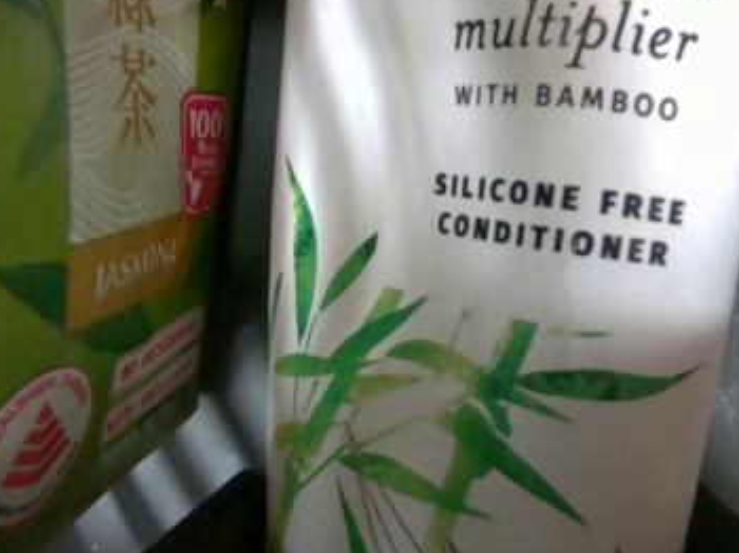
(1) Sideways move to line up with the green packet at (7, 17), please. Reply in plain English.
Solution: The side-to-side move that centers the gripper on the green packet at (7, 17) is 33 millimeters left.
